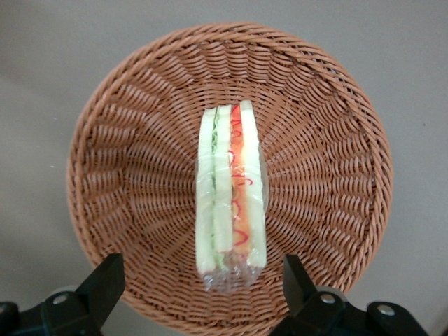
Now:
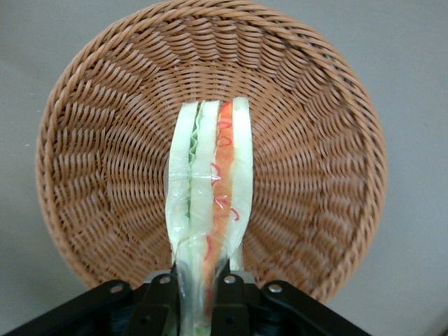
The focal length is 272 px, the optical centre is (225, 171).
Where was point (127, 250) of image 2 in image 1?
[152, 260]
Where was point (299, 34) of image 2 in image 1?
[305, 52]
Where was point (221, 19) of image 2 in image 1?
[233, 42]
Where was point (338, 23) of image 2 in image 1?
[336, 37]
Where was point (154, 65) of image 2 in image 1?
[170, 85]
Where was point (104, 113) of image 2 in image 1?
[126, 132]
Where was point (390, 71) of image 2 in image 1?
[387, 77]
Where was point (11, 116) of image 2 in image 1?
[36, 140]
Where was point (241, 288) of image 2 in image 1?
on the gripper
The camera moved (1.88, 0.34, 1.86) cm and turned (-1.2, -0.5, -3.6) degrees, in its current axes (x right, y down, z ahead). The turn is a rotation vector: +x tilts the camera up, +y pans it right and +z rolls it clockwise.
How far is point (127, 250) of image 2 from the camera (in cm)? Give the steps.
Same point in image 1: (152, 260)
Lens distortion: small
Without the rotation = (152, 260) rotated by (1.2, 0.5, 3.6) degrees = (150, 249)
Disparity in x = 150 - 127 = 23 px
Pixels from centre = 150 - 225 = -75 px
Depth = (focal length * move right - pixels from centre * move ahead) / disparity = (272 * 1.88 - (-75) * 1.86) / 23 = (511.36 - (-139.5)) / 23 = 650.86 / 23 = 28.3 cm
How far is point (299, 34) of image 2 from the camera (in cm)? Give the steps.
Same point in image 1: (305, 52)
Lens distortion: small
Without the rotation = (305, 52) rotated by (1.2, 0.5, 3.6) degrees = (316, 50)
Disparity in x = 316 - 299 = 17 px
Pixels from centre = 316 - 225 = 91 px
Depth = (focal length * move right - pixels from centre * move ahead) / disparity = (272 * 1.88 - 91 * 1.86) / 17 = (511.36 - 169.26) / 17 = 342.1 / 17 = 20.1 cm
